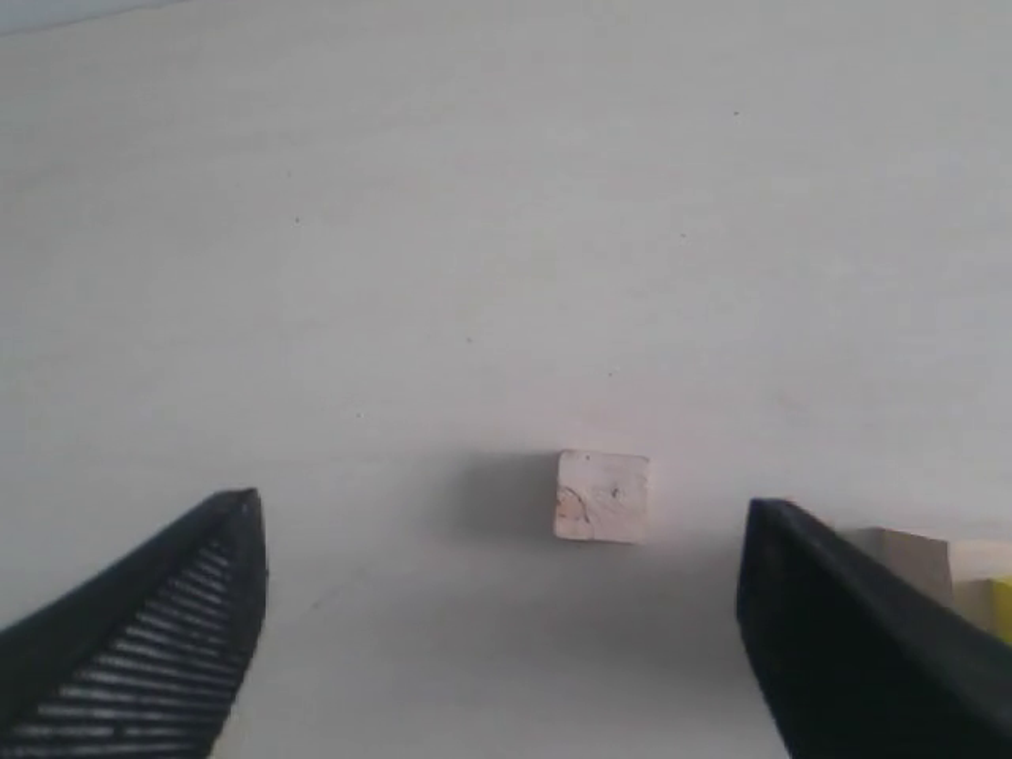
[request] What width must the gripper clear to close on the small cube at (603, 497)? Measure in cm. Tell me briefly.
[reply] A gripper closing on the small cube at (603, 497) needs an opening of about 4.0cm.
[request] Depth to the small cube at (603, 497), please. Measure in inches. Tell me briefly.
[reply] The small cube at (603, 497) appears at a camera distance of 13.5in.
